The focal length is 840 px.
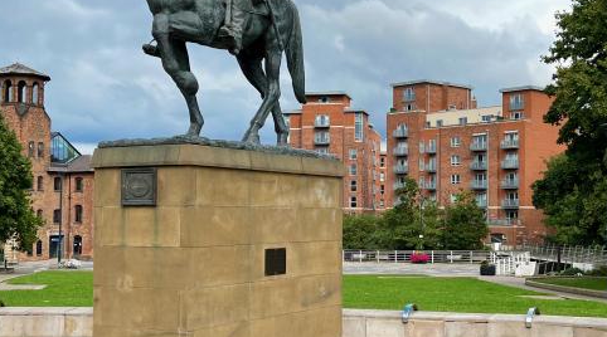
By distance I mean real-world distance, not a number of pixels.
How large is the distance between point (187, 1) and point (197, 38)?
16.0 inches

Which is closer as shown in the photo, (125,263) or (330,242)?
(125,263)

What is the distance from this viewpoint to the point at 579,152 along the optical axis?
140 feet

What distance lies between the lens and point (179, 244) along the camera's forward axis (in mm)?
7971

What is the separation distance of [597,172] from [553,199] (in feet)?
13.5

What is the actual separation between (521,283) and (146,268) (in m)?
38.7

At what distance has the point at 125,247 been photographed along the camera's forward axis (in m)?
8.32

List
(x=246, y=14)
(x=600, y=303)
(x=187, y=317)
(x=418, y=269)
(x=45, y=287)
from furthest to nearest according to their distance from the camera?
(x=418, y=269) > (x=45, y=287) > (x=600, y=303) > (x=246, y=14) > (x=187, y=317)

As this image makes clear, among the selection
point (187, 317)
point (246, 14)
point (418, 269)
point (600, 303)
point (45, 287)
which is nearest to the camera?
point (187, 317)

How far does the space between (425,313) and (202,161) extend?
33.2 ft

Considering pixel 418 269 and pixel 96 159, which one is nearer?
pixel 96 159

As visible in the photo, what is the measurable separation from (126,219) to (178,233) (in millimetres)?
664

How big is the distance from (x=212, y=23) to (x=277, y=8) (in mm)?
1476

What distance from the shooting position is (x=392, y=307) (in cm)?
2238

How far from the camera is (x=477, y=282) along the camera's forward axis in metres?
39.8

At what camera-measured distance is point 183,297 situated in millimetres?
7935

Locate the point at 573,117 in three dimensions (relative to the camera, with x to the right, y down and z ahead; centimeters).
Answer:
(1280, -242, 3978)

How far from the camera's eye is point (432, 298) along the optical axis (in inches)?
1019

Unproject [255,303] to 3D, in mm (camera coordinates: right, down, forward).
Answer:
(-509, 1424, 8895)

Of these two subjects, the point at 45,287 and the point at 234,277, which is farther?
the point at 45,287

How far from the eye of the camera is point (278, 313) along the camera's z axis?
9.31 m

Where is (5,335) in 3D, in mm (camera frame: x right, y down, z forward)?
(-6373, 3571, 18197)

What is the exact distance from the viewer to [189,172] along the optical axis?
8066 mm
